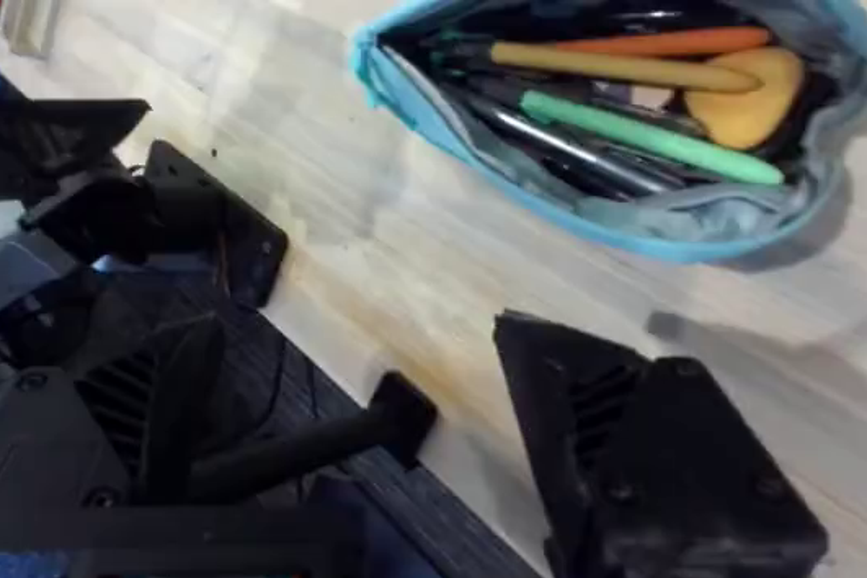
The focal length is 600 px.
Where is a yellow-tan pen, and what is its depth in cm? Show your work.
Position in the image: (626, 71)
Edge pixels: (488, 54), (764, 85)
Span in the image = √((764 − 488)² + (85 − 54)²) = 278 px
Real span ≈ 11.7 cm
Depth = focal length × real span ÷ span in the image = 600 × 11.7 ÷ 278 = 25.3 cm
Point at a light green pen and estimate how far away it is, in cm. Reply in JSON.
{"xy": [650, 137], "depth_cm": 25.3}
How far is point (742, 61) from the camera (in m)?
0.247
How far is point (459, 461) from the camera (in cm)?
37.2
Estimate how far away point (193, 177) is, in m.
0.521
